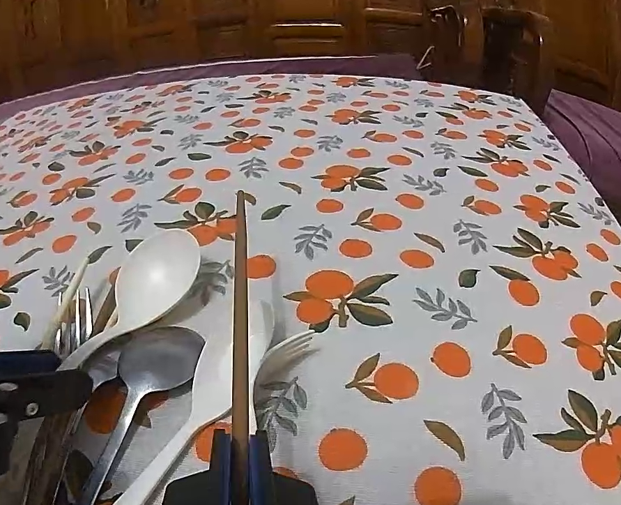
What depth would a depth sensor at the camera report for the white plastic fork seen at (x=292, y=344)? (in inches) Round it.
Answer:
8
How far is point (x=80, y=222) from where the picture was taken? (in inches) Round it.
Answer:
12
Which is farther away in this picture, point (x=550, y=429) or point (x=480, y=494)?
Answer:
point (x=550, y=429)
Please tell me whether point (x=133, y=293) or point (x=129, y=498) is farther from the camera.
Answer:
point (x=133, y=293)
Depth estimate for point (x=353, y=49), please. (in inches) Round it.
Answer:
44
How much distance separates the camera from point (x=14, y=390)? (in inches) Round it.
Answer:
5
